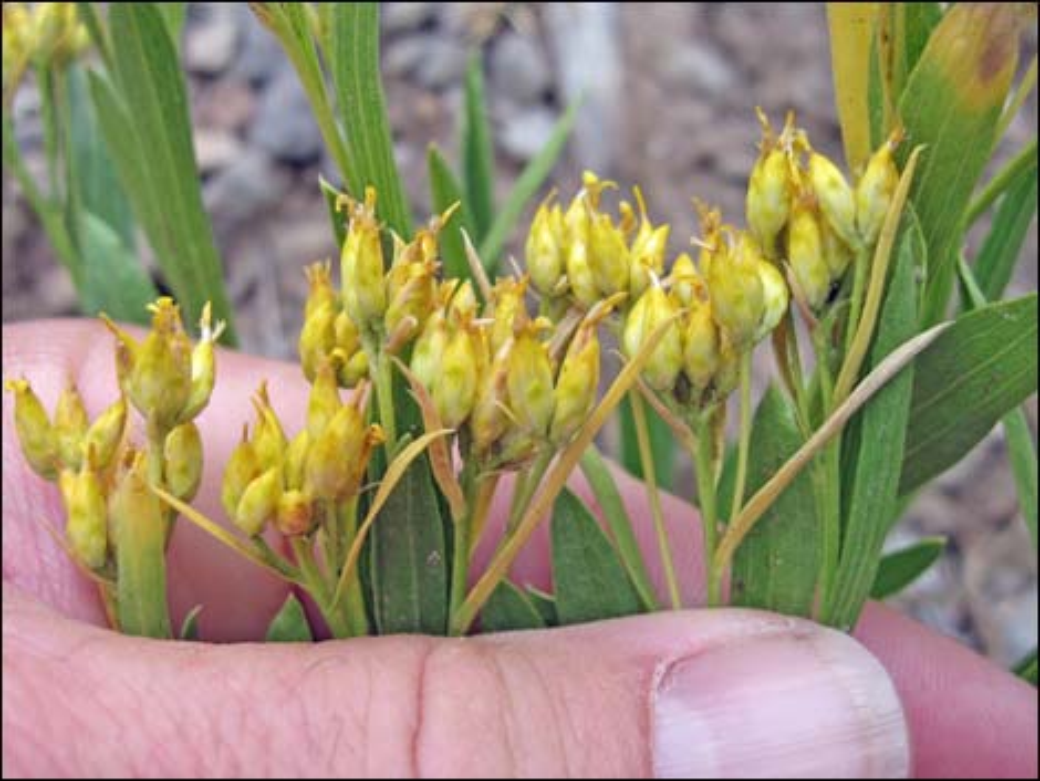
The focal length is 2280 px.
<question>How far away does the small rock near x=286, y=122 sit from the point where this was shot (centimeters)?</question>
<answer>33.5</answer>
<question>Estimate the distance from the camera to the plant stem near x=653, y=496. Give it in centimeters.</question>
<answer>14.8</answer>
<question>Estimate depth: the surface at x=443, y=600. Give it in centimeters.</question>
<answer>15.1</answer>
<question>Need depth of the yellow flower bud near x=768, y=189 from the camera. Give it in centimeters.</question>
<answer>14.5</answer>
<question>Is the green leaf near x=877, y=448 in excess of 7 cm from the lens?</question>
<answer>yes</answer>
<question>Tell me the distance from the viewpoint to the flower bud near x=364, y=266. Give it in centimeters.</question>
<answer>13.9</answer>
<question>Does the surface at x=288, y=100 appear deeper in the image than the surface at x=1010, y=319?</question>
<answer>yes</answer>
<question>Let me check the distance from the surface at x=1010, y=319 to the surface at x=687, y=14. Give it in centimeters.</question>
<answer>19.8</answer>
